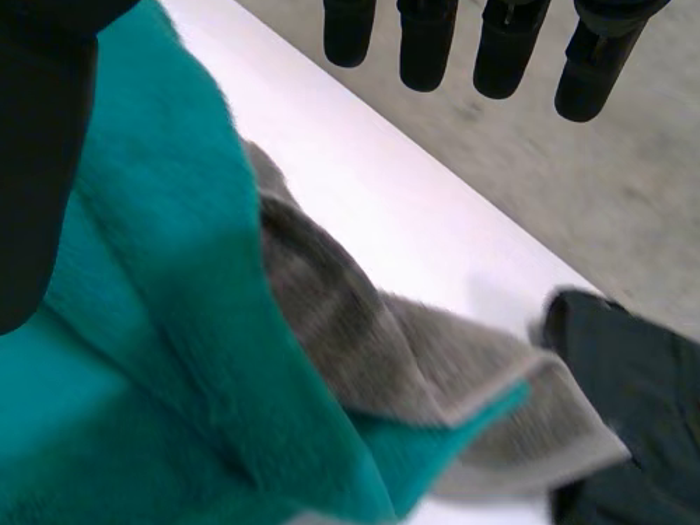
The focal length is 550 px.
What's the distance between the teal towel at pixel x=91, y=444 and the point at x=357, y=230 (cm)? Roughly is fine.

Straight line: 28 centimetres.

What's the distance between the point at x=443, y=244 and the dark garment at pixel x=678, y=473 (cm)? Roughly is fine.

Straight line: 25 centimetres.

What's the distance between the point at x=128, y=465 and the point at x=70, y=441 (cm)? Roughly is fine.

Straight line: 2 centimetres.

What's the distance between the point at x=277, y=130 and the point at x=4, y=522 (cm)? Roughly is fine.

Straight line: 39 centimetres.

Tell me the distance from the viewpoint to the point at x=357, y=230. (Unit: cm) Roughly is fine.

Close to 43 centimetres.

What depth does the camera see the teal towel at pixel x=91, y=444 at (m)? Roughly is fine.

It's about 0.19 metres away.

